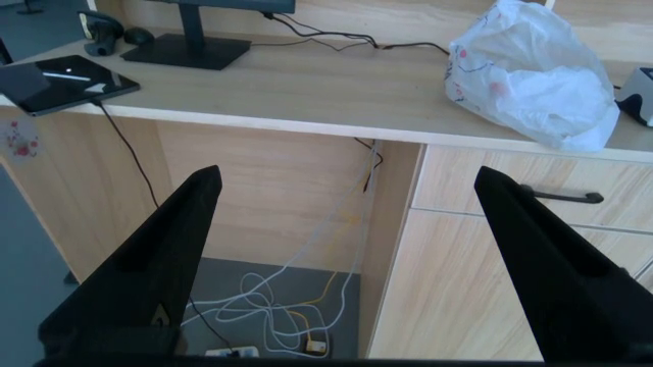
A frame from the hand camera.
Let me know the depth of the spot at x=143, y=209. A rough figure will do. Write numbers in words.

One thousand sixty-seven millimetres

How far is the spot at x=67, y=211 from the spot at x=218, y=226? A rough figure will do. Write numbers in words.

Five hundred ninety-two millimetres

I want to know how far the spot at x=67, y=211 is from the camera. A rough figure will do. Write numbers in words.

Seven hundred ninety-one millimetres

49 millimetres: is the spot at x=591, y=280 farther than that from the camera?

Yes

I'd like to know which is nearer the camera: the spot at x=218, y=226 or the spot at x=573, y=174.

The spot at x=573, y=174

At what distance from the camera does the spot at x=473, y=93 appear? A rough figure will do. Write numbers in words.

Four hundred eighty-six millimetres

